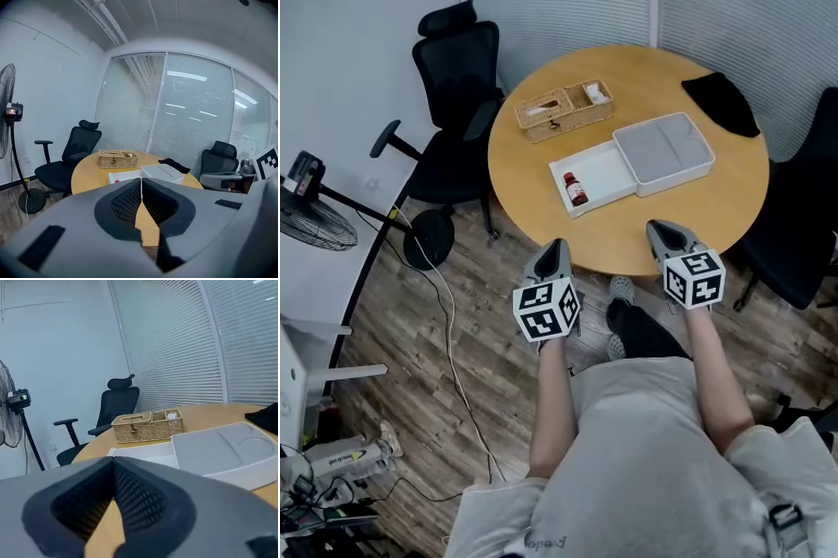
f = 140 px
Query: As seen in the photo, which lies farther from the camera: the point at (126, 445) or the point at (37, 397)?
A) the point at (37, 397)
B) the point at (126, 445)
Result: A
Query: Tell me how far into the scene the lid at (230, 455) sits, measured from the camera.
A) 0.325 metres
B) 0.531 metres
Result: A
Query: Range to the point at (145, 373)?
A) 1.412 metres
B) 0.754 metres
Result: A
Query: Does the point at (31, 430) or the point at (175, 431) sit farther from the camera?
A) the point at (175, 431)
B) the point at (31, 430)
Result: B
Query: how far away is the point at (141, 336) from the camera in this shot
A) 1.233 metres
B) 0.460 metres
C) 0.753 metres
Result: A
Query: Find the depth of the point at (18, 363).
A) 1.087 metres
B) 2.144 metres
Result: A
Query: I'm wondering how far the point at (37, 397) is from the lid at (230, 455).
A) 0.343 metres
B) 1.633 metres
C) 0.748 metres
D) 3.564 metres
Result: B
